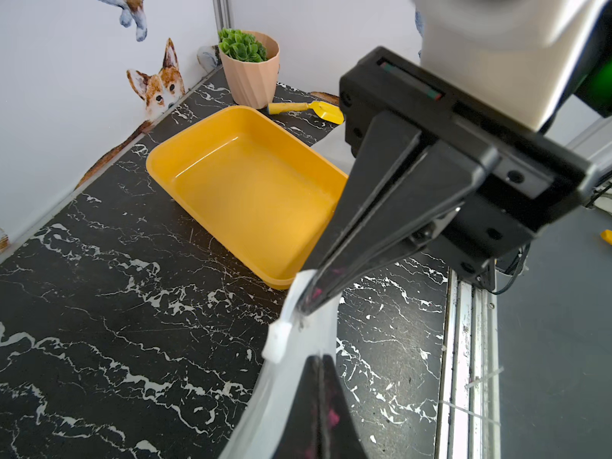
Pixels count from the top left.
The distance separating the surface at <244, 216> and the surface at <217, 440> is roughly 317 millimeters.
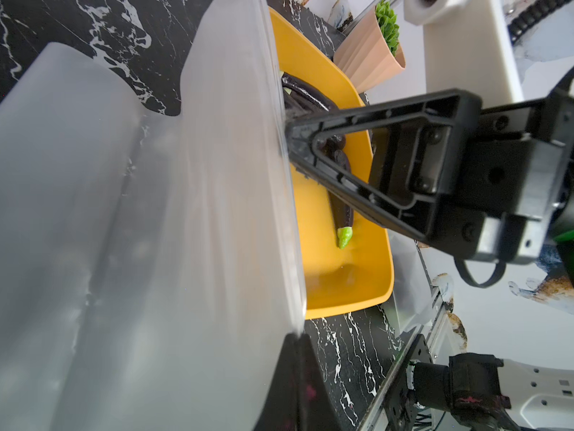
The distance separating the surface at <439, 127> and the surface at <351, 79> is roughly 489 millimeters.
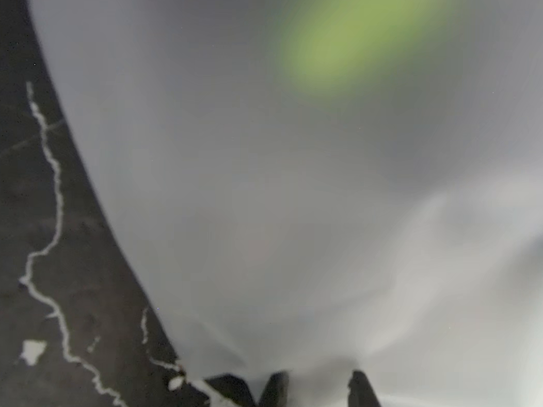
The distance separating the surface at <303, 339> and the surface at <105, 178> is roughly 63 millimeters.
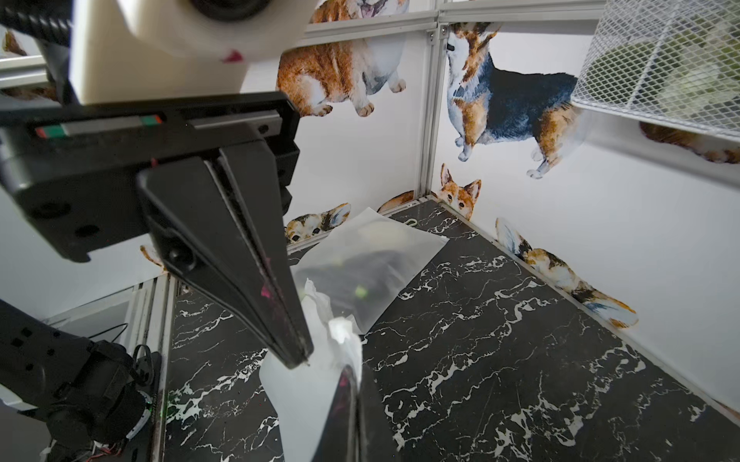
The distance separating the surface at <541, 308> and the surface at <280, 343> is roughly 545 millimeters.
